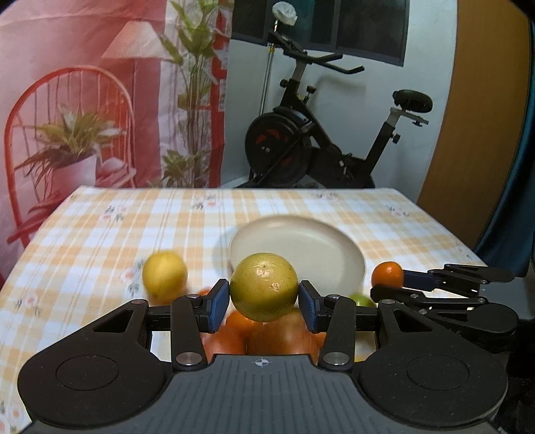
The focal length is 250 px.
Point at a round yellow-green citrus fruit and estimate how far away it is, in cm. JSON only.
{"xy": [263, 287], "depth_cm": 13.7}
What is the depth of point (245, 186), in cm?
163.2
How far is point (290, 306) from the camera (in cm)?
14.5
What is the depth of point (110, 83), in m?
0.498
